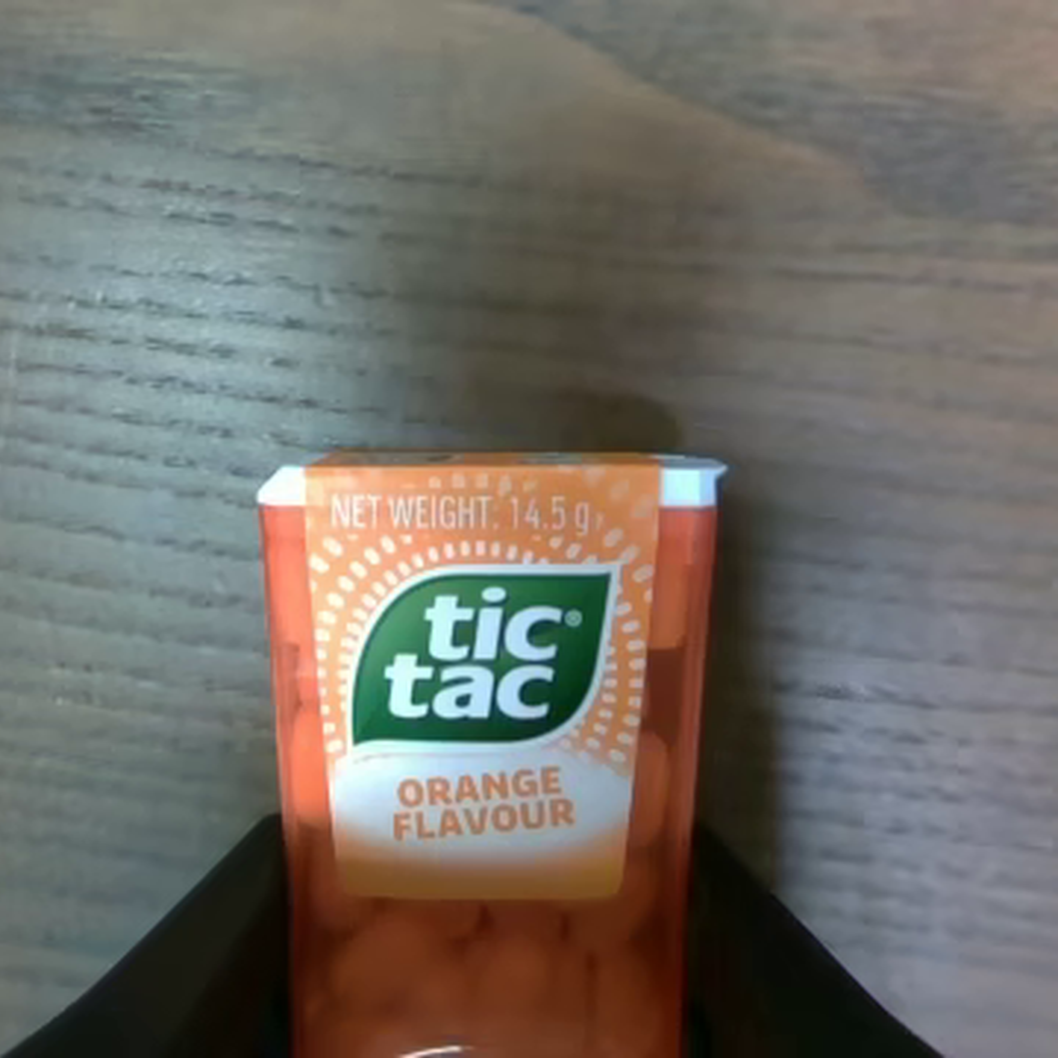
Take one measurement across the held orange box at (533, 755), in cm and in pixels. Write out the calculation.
Actual span ≈ 3.4 cm
Endpoints: (280, 755), (695, 755)
Apparent span = 695 − 280 = 415 px
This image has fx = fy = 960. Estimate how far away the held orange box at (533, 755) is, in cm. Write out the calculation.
Depth = focal length × actual span ÷ apparent span = 960 × 3.4 ÷ 415 = 7.9 cm
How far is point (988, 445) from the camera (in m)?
0.092
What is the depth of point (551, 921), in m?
0.077
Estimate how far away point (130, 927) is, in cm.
10.0
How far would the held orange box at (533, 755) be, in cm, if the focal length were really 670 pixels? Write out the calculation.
Depth = focal length × actual span ÷ apparent span = 670 × 3.4 ÷ 415 = 5.5 cm
